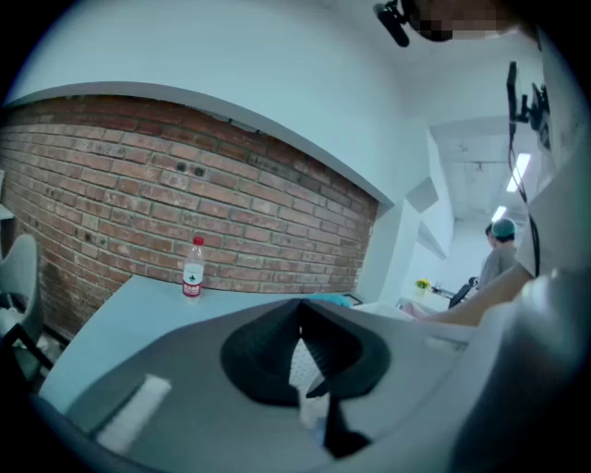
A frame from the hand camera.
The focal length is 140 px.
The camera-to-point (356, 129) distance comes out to 578 millimetres.
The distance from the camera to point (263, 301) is 550 millimetres.
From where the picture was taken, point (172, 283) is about 424 millimetres away.
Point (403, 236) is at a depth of 821 millimetres.
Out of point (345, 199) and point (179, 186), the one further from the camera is point (345, 199).
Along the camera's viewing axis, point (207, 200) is 459 millimetres out.
